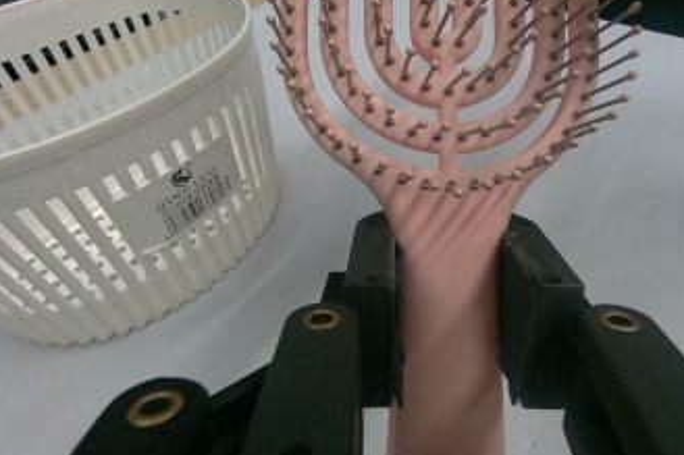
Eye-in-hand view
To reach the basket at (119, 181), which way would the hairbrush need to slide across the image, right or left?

left

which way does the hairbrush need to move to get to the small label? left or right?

left

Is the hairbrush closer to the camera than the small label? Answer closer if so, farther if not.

closer

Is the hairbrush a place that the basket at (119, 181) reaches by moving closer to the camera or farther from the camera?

closer

